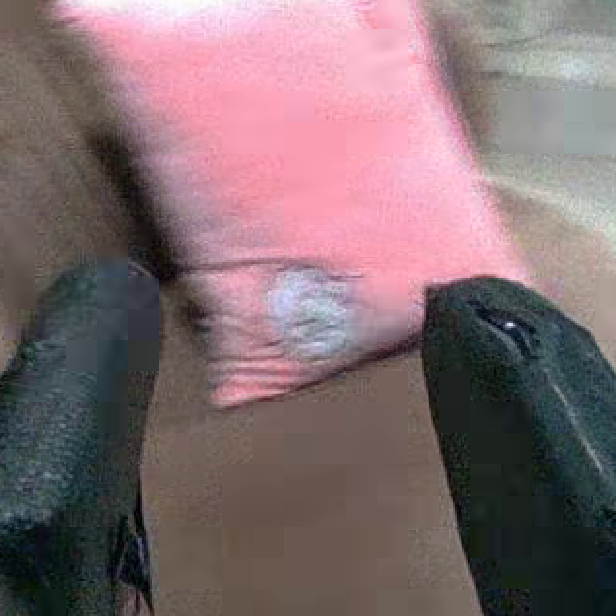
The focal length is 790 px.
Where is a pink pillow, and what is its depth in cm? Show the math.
Location: (300, 133)
Opposite edges: (151, 182), (438, 69)
Apparent size = √((438 − 151)² + (182 − 69)²) = 308 px
Real size ≈ 24.9 cm
Distance = focal length × real size / apparent size = 790 × 24.9 / 308 = 63.9 cm
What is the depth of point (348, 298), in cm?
61.2
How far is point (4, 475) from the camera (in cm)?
6.2
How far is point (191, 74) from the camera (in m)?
0.602
